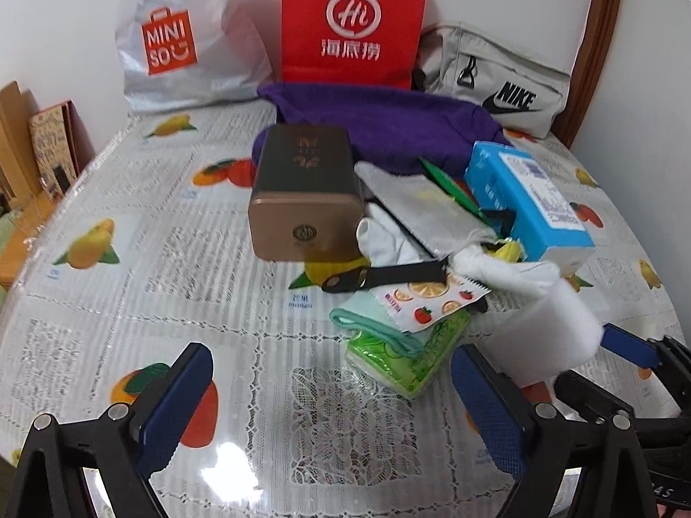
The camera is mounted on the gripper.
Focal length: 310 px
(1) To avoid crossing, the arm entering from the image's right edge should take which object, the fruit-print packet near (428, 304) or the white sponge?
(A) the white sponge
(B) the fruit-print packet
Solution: (A) the white sponge
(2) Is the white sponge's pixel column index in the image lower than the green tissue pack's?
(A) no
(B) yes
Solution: (A) no
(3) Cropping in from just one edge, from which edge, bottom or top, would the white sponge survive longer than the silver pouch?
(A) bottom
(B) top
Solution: (B) top
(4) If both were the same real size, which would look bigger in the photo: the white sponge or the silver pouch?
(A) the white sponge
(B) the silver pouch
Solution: (A) the white sponge
